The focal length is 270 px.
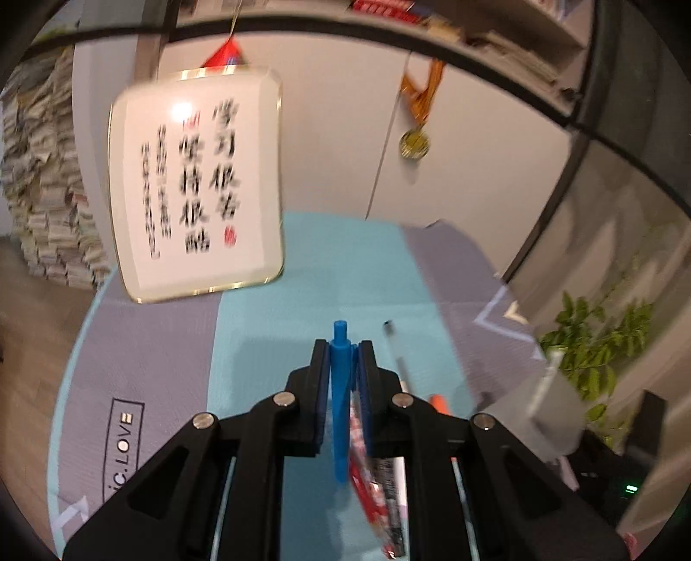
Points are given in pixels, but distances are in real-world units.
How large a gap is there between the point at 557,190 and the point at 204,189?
882 millimetres

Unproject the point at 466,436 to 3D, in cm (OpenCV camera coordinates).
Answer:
(3.4, 4.4, 6.0)

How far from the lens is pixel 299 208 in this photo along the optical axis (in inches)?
23.75

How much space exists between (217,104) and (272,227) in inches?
5.89

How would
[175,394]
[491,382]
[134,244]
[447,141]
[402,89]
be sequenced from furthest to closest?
[447,141], [402,89], [491,382], [134,244], [175,394]

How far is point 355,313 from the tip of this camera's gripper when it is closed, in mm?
155

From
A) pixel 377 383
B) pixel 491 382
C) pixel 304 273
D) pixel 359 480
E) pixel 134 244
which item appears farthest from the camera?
pixel 304 273

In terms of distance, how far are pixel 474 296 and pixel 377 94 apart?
1.370 ft

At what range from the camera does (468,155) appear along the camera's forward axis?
1.713 ft

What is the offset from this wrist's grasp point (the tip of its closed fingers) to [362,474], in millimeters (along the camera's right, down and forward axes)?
(12, 110, 30)

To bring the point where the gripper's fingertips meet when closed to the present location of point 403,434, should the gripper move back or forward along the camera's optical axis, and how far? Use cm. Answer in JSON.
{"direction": "back", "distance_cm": 6.6}

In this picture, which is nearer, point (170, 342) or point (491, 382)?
point (170, 342)

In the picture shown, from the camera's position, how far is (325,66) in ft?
1.23

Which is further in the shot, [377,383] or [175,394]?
[175,394]

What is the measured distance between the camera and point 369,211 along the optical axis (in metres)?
0.62

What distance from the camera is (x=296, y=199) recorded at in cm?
58.6

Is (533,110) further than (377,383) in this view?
Yes

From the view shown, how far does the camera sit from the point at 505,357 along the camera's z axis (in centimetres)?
27.4

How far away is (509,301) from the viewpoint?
1.144 ft

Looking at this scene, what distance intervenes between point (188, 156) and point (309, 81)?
1.089 ft

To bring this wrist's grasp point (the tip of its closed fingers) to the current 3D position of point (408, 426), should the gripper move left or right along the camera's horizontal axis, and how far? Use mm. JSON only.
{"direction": "right", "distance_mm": 18}

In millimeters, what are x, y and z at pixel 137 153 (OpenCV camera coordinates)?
(-209, -129, 179)

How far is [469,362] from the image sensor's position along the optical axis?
264 millimetres

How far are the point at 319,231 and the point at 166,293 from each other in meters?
0.23

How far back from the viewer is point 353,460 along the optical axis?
16.9 centimetres

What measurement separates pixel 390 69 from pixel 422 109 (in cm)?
10.7

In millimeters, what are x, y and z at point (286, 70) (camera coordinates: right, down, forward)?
(-115, -400, 373)
